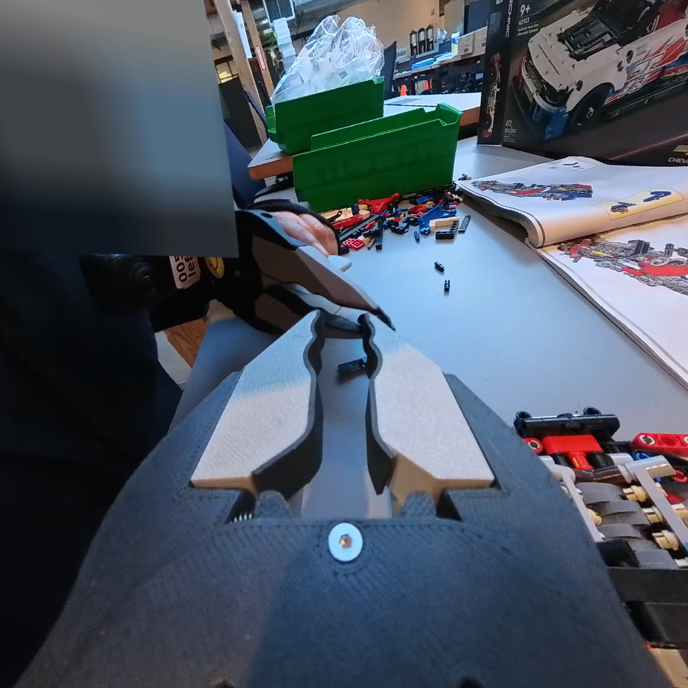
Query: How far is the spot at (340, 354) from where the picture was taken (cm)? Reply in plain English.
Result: The spot at (340, 354) is at a depth of 26.2 centimetres.
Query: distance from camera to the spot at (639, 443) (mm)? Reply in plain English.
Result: Along the camera's viewing axis, the spot at (639, 443) is 134 millimetres out.
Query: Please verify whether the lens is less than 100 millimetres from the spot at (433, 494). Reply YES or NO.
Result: YES
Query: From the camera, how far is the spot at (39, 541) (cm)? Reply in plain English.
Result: The distance from the camera to the spot at (39, 541) is 15.9 centimetres.
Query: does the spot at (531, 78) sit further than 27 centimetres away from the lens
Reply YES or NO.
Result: YES
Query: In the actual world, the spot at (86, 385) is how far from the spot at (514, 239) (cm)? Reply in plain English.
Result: Straight-line distance, the spot at (86, 385) to the spot at (514, 239): 42.9 centimetres.
